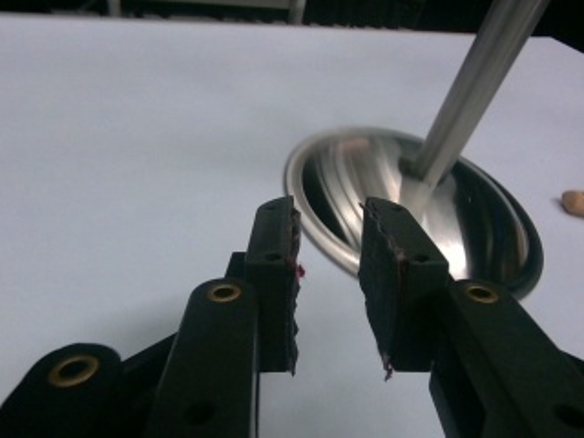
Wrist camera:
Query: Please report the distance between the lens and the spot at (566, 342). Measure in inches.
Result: Roughly 6.8 in from the viewpoint.
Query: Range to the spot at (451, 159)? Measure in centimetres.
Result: It's 20.1 cm away.
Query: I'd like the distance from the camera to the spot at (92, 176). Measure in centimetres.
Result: Somewhere near 19.0 cm.
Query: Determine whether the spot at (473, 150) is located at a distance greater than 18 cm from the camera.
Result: yes
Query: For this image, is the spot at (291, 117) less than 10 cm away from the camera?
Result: no
